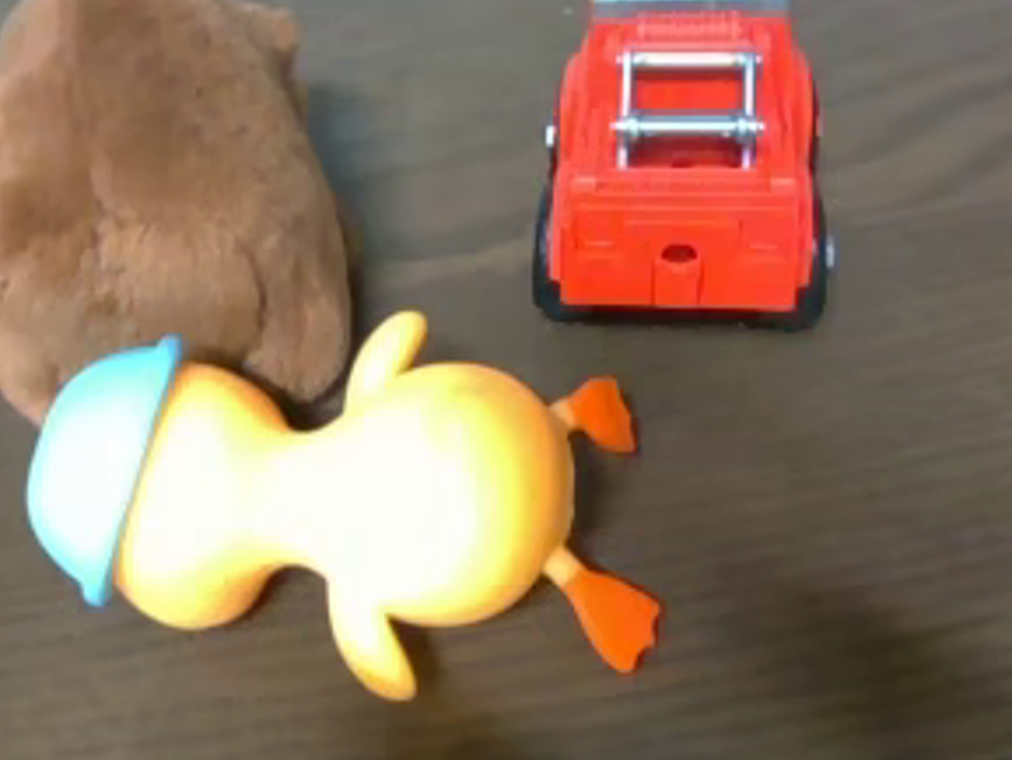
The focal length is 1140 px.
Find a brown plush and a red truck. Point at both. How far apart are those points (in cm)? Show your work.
Brown plush: at (152, 222), depth ≈ 23.1 cm
Red truck: at (681, 215), depth ≈ 23.5 cm
Offset in the image plane ≈ 10.8 cm
Depth offset = 23.5 - 23.1 = 0.4 cm
Total distance = √(offset in the image plane² + depth offset²) = √(10.8² + 0.4²) = 10.8 cm
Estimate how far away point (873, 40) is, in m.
0.33
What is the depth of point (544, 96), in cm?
33.3
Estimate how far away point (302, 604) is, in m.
0.23
